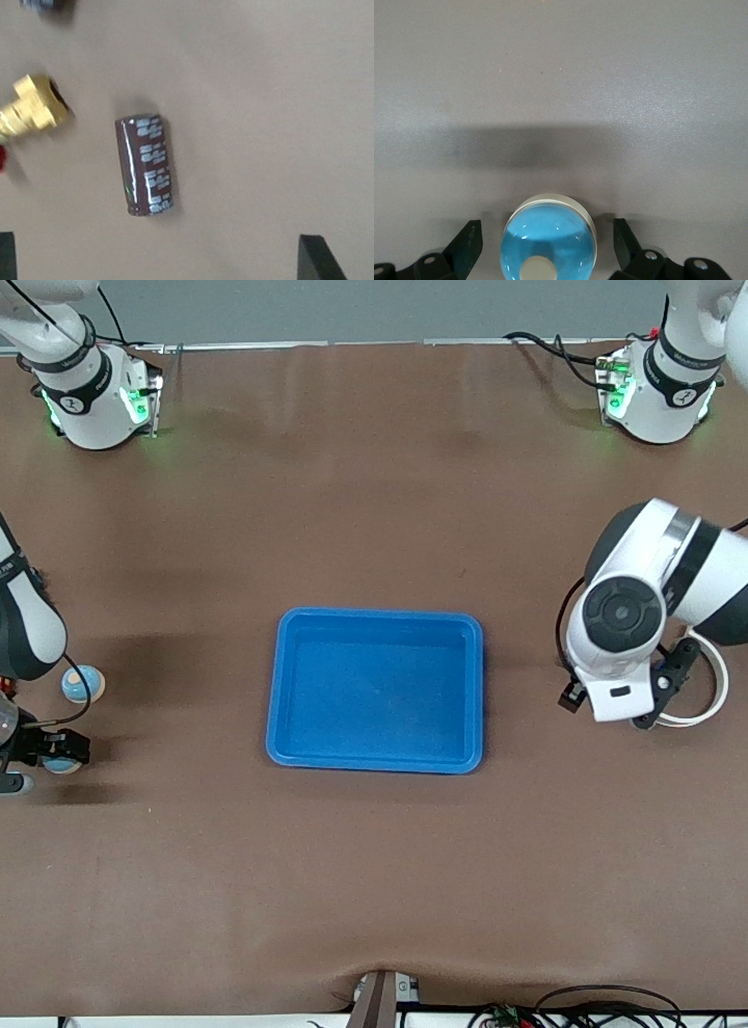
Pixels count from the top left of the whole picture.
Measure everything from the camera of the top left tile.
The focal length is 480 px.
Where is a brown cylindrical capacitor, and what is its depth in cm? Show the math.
Position in the image: (147, 164)
Edges: (139, 115), (153, 215)
Apparent span = √((153 − 139)² + (215 − 115)²) = 101 px
True span ≈ 6.3 cm
Distance from the camera = focal length × true span / apparent span = 480 × 6.3 / 101 = 29.9 cm
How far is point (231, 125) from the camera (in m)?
0.307
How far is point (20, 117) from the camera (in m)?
0.322
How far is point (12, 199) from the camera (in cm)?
35.8
